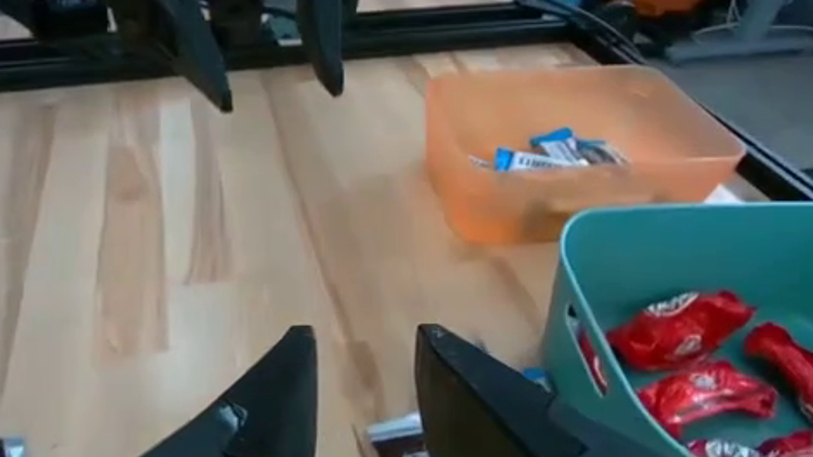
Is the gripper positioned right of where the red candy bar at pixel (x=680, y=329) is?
No
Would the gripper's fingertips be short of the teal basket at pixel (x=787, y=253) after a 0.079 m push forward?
Yes
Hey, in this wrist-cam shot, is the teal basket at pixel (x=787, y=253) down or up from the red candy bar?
Up
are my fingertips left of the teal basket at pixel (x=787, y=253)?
Yes
